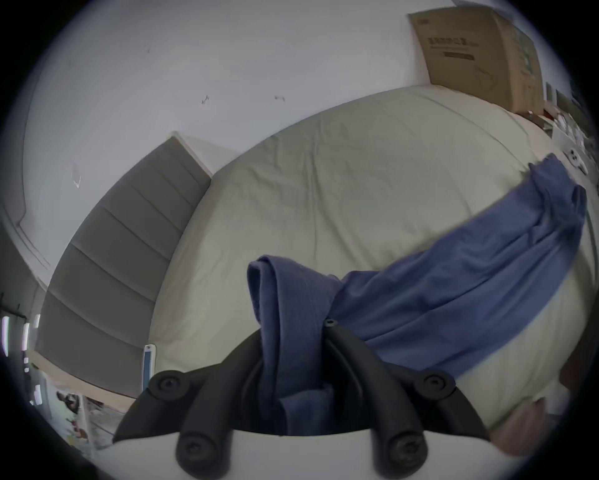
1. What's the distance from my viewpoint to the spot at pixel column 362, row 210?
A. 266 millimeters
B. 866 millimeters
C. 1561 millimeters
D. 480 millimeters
A
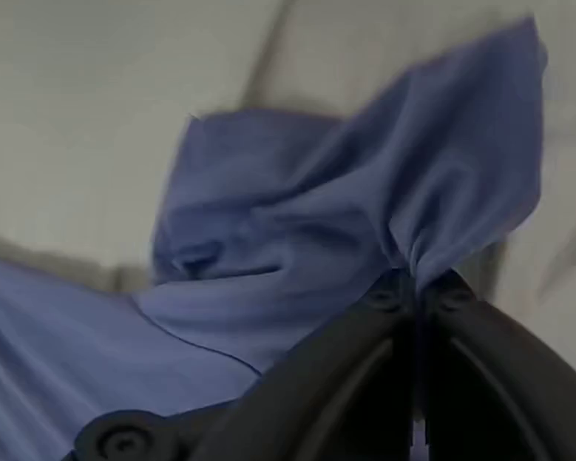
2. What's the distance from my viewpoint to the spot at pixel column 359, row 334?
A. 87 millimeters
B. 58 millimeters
A
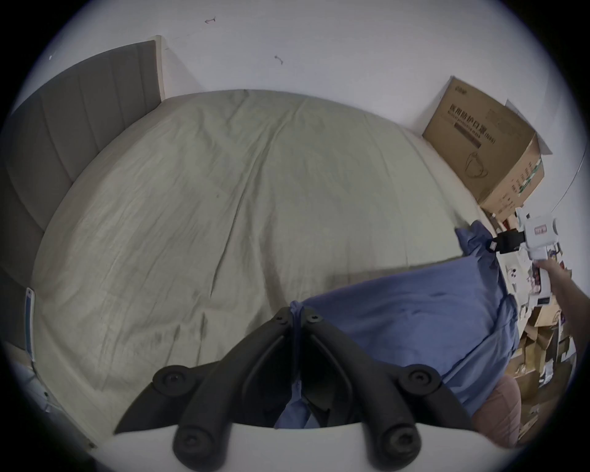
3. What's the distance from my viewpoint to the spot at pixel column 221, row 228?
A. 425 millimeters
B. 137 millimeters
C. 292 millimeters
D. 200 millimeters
D
